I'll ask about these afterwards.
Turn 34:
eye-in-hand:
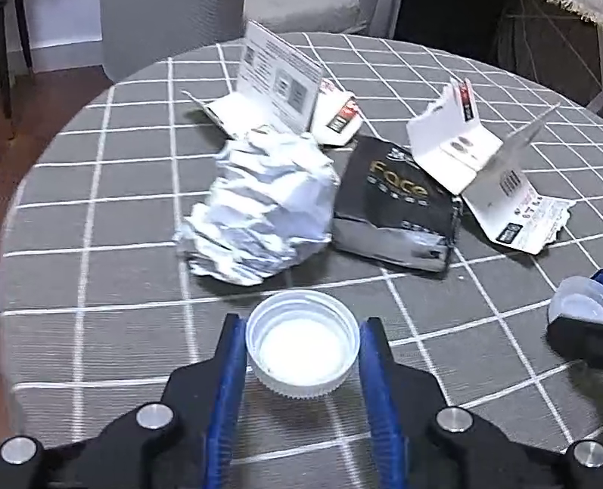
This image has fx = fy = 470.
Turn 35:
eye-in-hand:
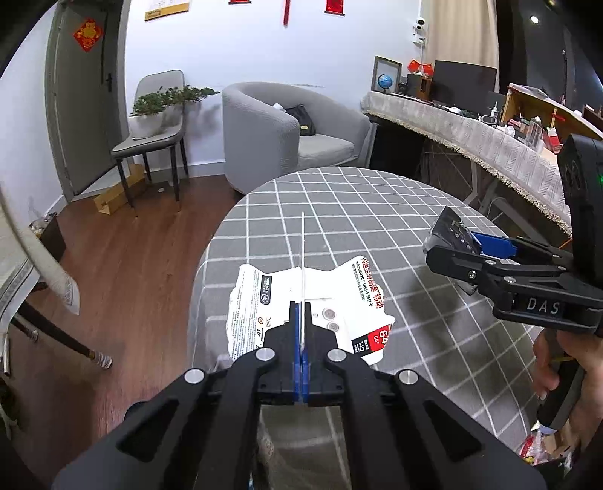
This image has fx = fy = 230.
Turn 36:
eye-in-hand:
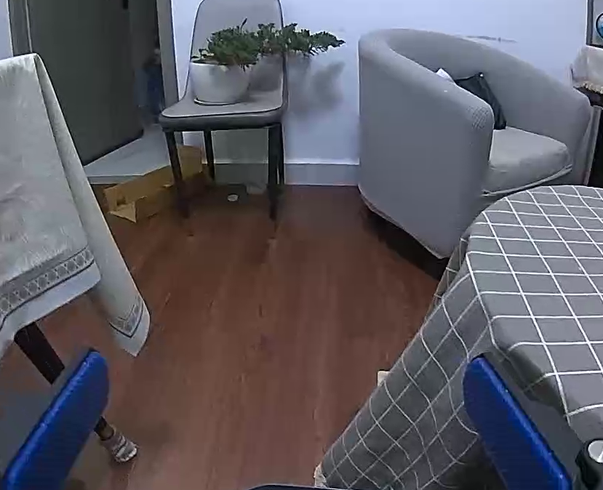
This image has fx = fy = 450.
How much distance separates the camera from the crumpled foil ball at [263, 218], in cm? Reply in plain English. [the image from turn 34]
The crumpled foil ball at [263, 218] appears at a camera distance of 16.4 centimeters.
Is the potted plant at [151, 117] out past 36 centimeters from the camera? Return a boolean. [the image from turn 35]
True
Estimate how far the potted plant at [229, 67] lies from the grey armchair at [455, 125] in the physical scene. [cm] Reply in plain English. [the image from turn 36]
The real-world distance between the grey armchair at [455, 125] and the potted plant at [229, 67] is approximately 74.9 centimeters.
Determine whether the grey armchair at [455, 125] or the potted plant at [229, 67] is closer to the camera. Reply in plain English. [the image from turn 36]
Of the grey armchair at [455, 125] and the potted plant at [229, 67], the one in front from the camera's view is the grey armchair.
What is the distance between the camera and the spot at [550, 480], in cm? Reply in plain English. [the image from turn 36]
The range from the camera to the spot at [550, 480] is 6.6 centimeters.
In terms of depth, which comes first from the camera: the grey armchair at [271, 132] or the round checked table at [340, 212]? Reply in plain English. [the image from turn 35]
Out of the grey armchair at [271, 132] and the round checked table at [340, 212], closest to the camera is the round checked table.
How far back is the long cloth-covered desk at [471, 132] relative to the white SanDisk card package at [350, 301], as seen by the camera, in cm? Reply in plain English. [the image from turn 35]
The long cloth-covered desk at [471, 132] sits deeper in the scene than the white SanDisk card package at [350, 301], by 55.1 centimeters.
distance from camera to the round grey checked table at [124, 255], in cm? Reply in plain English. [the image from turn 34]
Judging by eye, the round grey checked table at [124, 255] is 18.1 centimeters from the camera.
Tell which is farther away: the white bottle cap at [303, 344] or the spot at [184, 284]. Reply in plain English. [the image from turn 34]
Between the white bottle cap at [303, 344] and the spot at [184, 284], the greater distance from the camera belongs to the spot at [184, 284].
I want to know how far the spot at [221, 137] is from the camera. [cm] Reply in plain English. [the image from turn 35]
The range from the camera to the spot at [221, 137] is 139.4 centimeters.
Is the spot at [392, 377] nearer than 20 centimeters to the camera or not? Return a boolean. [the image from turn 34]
True
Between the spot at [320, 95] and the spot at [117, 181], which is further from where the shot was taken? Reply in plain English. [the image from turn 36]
Checking the spot at [117, 181] against the spot at [320, 95], the farther from the camera turns out to be the spot at [117, 181].
